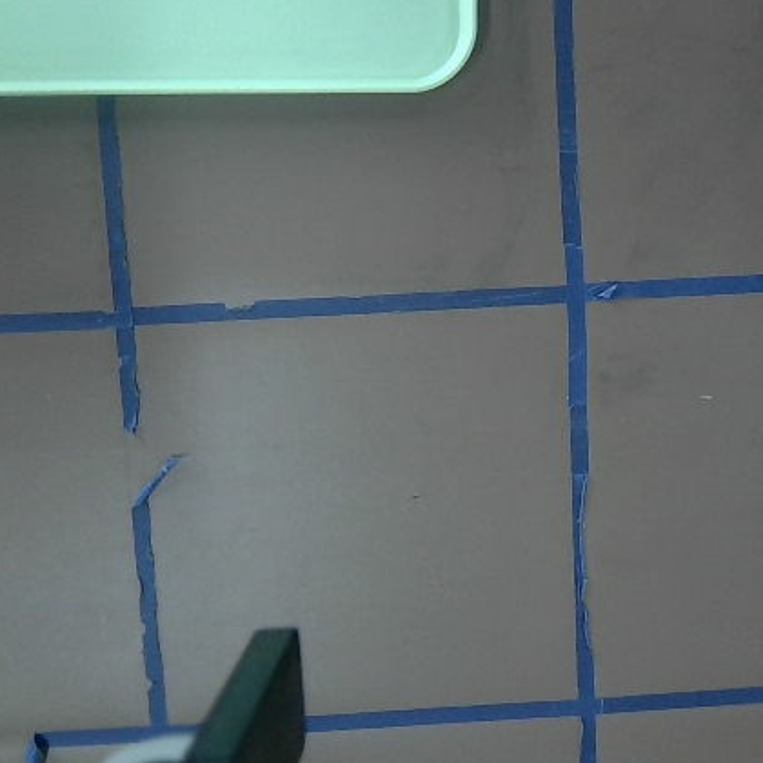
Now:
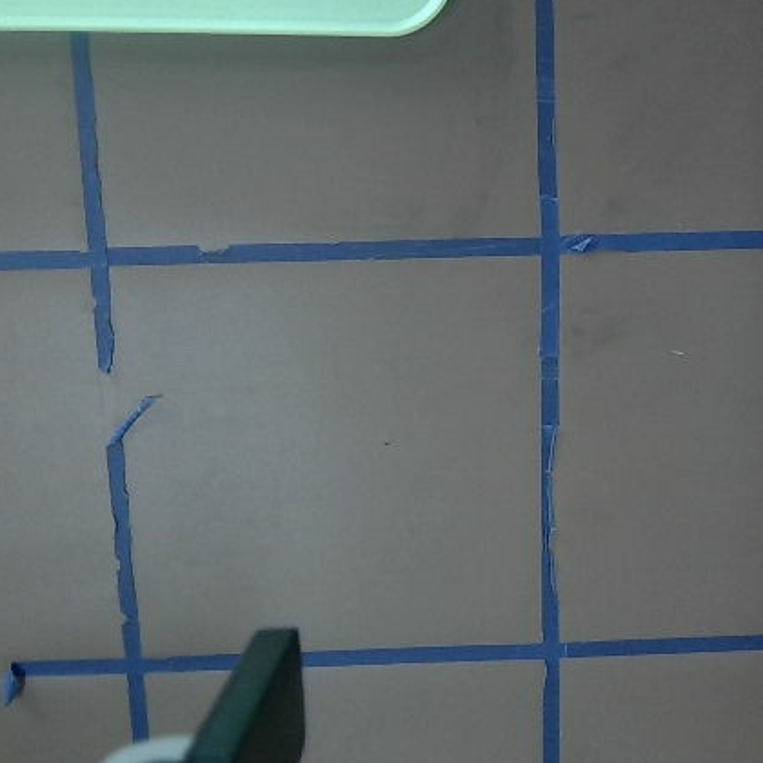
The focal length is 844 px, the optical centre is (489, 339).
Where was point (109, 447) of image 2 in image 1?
[135, 508]
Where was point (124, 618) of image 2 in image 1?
[150, 684]
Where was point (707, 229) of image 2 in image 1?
[732, 274]
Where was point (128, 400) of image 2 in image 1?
[154, 460]
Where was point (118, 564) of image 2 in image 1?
[144, 627]
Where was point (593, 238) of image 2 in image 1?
[618, 285]
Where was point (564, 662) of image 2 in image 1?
[600, 718]
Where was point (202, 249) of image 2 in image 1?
[228, 306]
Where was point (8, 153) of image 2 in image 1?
[34, 216]
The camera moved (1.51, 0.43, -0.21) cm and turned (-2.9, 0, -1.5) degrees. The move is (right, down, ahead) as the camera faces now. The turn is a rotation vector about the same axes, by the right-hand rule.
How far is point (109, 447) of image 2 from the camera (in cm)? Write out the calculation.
Match in image 1: (135, 508)
Lens distortion: small
With the camera's turn undone = (135, 508) rotated by (2.9, 0, 1.5) degrees = (134, 455)
Parallax in x = 134 - 109 = 25 px
Pixels from centre = 134 - 489 = -355 px
Depth = (focal length * move right - pixels from centre * move ahead) / parallax = (844 * 1.51 - (-355) * (-0.21)) / 25 = (1274.44 - 74.55) / 25 = 1199.89 / 25 = 48.0 cm
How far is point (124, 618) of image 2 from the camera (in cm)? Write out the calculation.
Match in image 1: (150, 684)
Lens distortion: small
With the camera's turn undone = (150, 684) rotated by (2.9, 0, 1.5) degrees = (148, 626)
Parallax in x = 148 - 124 = 24 px
Pixels from centre = 148 - 489 = -341 px
Depth = (focal length * move right - pixels from centre * move ahead) / parallax = (844 * 1.51 - (-341) * (-0.21)) / 24 = (1274.44 - 71.61) / 24 = 1202.83 / 24 = 50.1 cm
